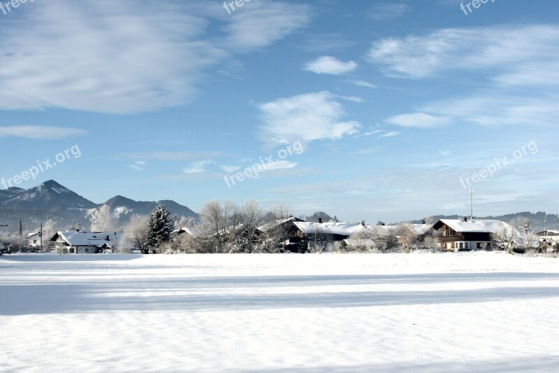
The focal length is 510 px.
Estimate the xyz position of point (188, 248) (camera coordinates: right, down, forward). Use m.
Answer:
(-13.06, 8.91, 73.31)

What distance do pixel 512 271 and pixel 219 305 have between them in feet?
71.5

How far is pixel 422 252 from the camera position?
217ft

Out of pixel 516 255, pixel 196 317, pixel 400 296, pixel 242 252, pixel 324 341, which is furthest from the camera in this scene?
pixel 242 252

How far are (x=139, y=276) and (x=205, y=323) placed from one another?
53.2ft

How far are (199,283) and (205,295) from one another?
197 inches

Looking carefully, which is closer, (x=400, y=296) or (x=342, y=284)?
(x=400, y=296)

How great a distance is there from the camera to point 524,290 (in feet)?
59.6

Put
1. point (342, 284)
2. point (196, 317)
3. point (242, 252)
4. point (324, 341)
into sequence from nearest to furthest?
point (324, 341) → point (196, 317) → point (342, 284) → point (242, 252)

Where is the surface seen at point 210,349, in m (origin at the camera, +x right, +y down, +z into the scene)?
(-1.13, 2.68, 8.43)

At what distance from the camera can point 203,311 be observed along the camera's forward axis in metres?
12.6

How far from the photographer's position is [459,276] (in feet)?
84.9

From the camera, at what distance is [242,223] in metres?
75.6

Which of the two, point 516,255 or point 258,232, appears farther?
point 258,232

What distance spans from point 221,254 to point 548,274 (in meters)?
41.5

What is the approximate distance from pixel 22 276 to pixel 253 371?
79.3ft

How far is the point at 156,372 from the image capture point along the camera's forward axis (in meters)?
6.96

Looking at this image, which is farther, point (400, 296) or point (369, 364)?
point (400, 296)

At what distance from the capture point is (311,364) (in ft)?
24.3

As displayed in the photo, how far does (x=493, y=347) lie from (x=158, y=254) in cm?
6520

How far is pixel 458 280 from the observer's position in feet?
75.4

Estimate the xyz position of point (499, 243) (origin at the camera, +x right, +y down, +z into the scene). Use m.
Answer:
(31.83, 8.30, 74.12)

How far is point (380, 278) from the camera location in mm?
23703
